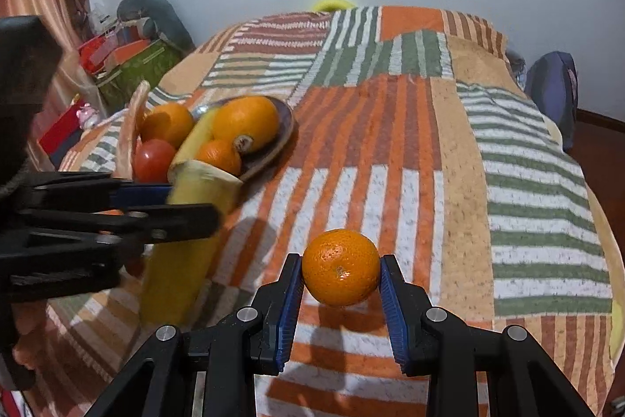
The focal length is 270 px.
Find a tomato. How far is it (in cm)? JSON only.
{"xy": [153, 156], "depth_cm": 20.6}
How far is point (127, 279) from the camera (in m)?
0.170
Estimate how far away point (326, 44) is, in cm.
44.2
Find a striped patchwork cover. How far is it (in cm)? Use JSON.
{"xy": [418, 148], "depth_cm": 21.9}
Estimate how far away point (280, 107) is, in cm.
27.3
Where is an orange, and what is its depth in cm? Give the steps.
Pixel: (340, 262)
Endpoints: (302, 267), (379, 267)
Apparent size = 379 - 302 = 77 px
Actual size ≈ 3.2 cm
Distance = focal length * actual size / apparent size = 270 * 3.2 / 77 = 11.2 cm
